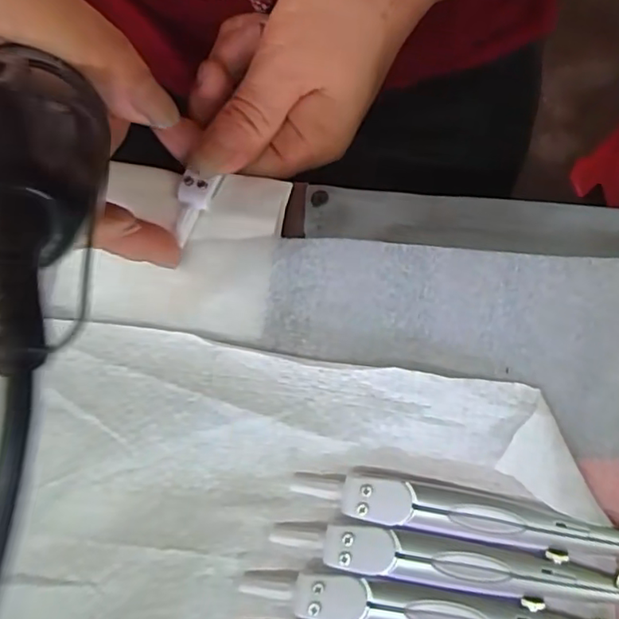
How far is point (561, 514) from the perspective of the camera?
0.193m

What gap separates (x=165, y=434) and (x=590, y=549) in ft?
0.507

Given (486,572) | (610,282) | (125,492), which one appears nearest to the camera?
(610,282)

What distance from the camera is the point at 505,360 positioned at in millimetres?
186

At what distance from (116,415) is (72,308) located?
0.049m

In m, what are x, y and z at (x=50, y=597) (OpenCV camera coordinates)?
(-0.083, 0.095, 0.220)

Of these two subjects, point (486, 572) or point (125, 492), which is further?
point (125, 492)

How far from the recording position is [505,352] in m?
0.185

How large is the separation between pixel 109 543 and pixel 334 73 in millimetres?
187

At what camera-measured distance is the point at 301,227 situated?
23.6 centimetres

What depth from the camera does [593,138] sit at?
0.947 metres

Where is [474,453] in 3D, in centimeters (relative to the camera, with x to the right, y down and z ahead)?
(5.9, 5.0, 20.0)

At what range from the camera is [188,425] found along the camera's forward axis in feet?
0.722

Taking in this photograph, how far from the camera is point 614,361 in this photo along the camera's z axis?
18.1 cm

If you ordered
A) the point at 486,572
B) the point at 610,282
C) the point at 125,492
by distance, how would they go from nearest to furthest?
the point at 610,282 < the point at 486,572 < the point at 125,492

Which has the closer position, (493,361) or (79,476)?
(493,361)

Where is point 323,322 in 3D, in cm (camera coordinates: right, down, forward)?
(0.7, 0.4, 21.2)

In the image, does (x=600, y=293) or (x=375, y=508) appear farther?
(x=375, y=508)

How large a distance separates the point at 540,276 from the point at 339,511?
4.28 inches

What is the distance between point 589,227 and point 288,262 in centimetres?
11.9

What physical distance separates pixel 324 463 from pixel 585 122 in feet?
3.194

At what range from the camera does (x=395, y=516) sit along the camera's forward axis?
20.2 centimetres

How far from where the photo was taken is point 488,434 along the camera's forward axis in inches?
7.71
